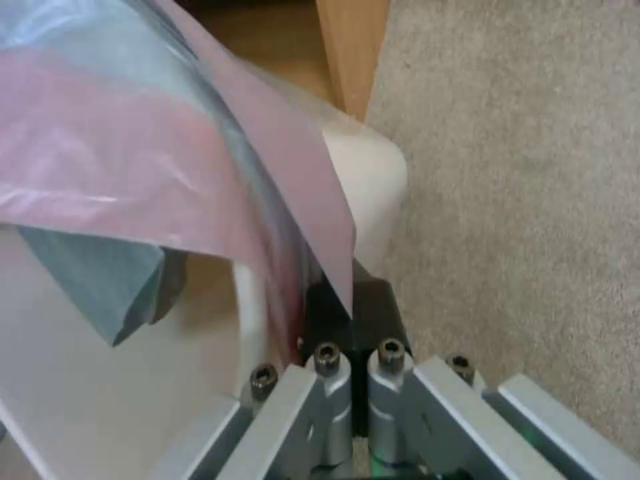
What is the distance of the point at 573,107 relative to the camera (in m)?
0.468

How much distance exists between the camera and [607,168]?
43.0 cm

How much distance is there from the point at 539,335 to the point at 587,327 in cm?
5.3

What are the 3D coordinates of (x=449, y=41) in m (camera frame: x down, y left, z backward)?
(-0.262, -0.224, -0.559)

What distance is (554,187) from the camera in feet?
1.423

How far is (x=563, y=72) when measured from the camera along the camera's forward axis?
49.1 cm

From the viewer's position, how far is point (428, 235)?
445mm

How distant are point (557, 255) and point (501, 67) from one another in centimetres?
25.1

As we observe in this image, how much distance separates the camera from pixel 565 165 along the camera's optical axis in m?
0.442

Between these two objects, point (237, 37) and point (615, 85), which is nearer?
point (615, 85)

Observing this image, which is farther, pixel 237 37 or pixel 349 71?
pixel 237 37

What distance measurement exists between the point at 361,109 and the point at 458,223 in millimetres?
205

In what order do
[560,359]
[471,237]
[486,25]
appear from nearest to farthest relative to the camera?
1. [560,359]
2. [471,237]
3. [486,25]

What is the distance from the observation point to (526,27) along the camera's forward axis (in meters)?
0.533

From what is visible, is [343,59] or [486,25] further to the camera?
[486,25]

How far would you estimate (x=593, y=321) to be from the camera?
0.372 metres

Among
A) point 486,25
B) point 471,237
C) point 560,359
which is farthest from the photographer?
point 486,25

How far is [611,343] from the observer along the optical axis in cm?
36.2

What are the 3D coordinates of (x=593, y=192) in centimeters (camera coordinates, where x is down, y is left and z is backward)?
(-4.9, -36.0, -42.3)

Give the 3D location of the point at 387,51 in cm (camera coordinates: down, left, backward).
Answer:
(-26.0, -12.1, -58.5)

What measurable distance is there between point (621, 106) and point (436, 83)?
25.4 centimetres

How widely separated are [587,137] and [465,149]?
0.529 feet

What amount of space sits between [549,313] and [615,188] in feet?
0.549
